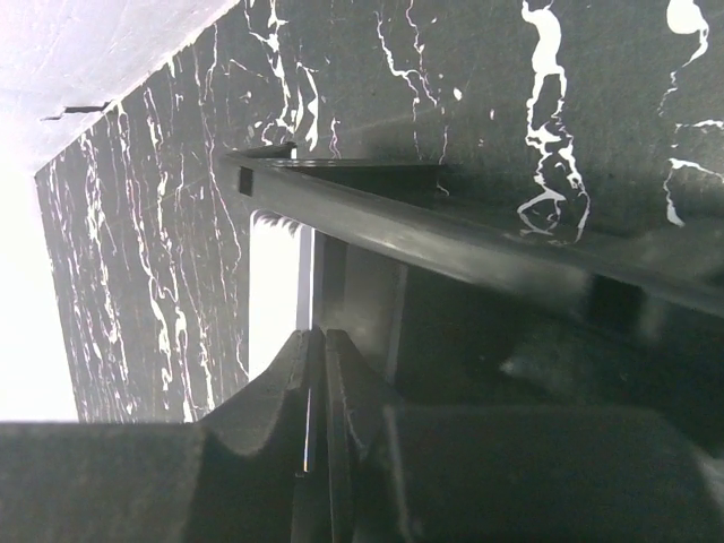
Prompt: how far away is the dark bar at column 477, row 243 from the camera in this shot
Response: 88 millimeters from the camera.

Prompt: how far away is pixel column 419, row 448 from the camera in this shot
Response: 32 millimeters from the camera.

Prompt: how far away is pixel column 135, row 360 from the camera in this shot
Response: 455 millimeters from the camera.

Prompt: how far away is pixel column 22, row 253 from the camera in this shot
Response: 690 millimeters from the camera.

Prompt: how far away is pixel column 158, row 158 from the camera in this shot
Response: 347 millimeters from the camera.

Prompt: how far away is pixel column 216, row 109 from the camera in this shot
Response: 280 millimeters from the camera.

